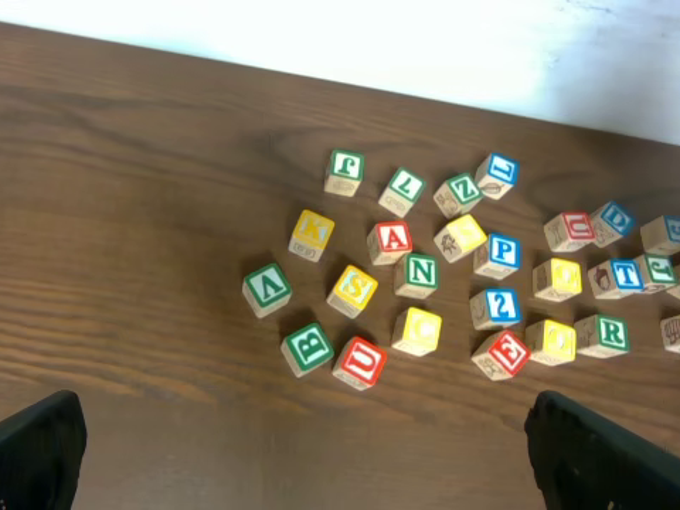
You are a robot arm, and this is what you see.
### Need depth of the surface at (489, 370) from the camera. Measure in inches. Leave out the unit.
16.2

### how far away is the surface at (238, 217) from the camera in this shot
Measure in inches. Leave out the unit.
16.6

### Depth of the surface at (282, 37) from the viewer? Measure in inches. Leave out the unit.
18.4

